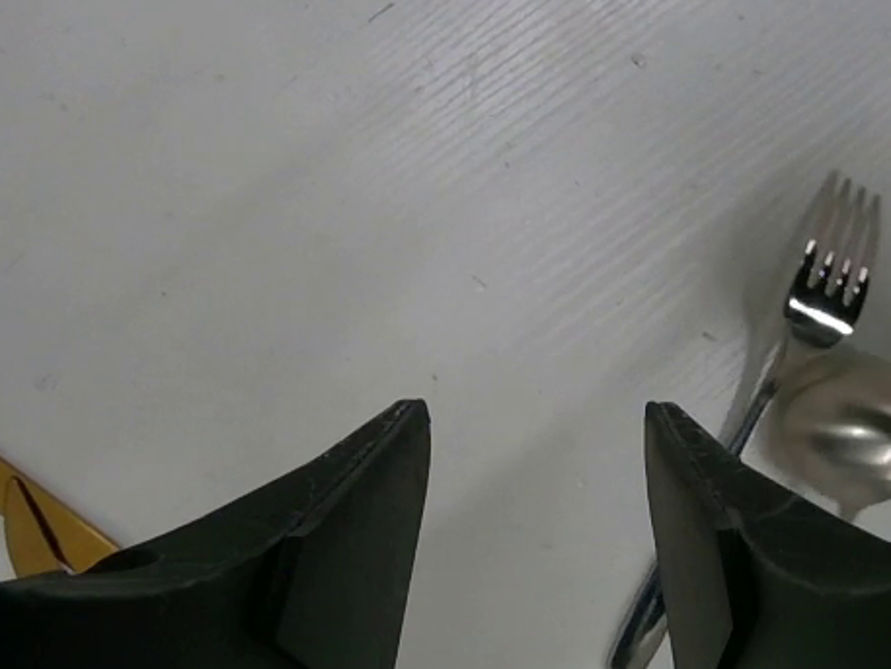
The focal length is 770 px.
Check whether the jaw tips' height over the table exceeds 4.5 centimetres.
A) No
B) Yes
B
